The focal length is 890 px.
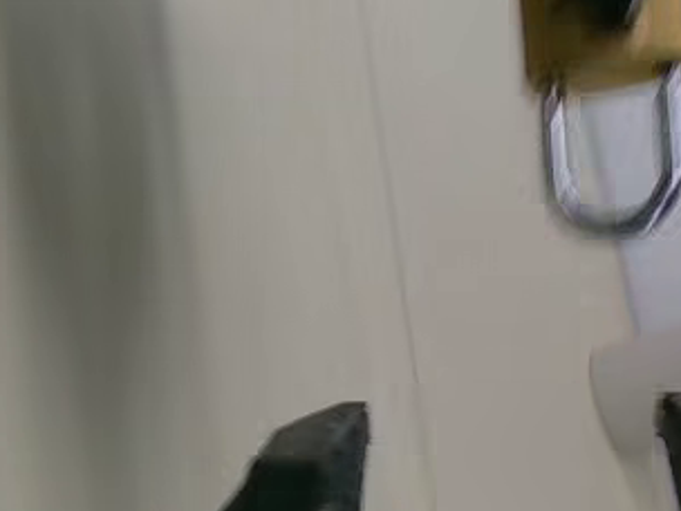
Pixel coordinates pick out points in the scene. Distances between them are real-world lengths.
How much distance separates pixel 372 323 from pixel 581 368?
28.1cm

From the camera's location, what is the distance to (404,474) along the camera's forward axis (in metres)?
0.327

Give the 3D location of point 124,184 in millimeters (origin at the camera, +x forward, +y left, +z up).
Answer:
(257, 60, 19)

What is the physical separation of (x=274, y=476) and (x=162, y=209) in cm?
19.8

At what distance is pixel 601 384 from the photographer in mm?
559

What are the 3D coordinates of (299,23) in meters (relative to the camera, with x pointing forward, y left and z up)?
(0.376, 0.016, 0.094)

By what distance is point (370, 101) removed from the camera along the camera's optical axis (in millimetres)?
411

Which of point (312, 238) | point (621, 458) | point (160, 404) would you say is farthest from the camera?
point (621, 458)

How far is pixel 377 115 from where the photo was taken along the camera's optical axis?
1.346 feet

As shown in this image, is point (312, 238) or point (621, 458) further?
point (621, 458)

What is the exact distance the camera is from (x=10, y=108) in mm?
233

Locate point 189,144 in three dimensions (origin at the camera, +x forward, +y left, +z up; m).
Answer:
(0.289, 0.047, 0.034)

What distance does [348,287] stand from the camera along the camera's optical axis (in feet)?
1.110

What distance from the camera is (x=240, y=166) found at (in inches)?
12.08

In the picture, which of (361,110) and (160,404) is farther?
(361,110)

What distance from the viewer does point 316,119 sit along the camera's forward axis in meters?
0.362

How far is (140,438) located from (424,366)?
16.6 centimetres

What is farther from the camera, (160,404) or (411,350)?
(411,350)

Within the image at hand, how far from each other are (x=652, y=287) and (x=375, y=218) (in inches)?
13.88

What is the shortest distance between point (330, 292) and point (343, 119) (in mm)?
90

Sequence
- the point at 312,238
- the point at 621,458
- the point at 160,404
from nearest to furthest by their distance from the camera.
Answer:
the point at 160,404 → the point at 312,238 → the point at 621,458

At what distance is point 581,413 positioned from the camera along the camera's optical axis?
54.7 centimetres

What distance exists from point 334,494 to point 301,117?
285 mm
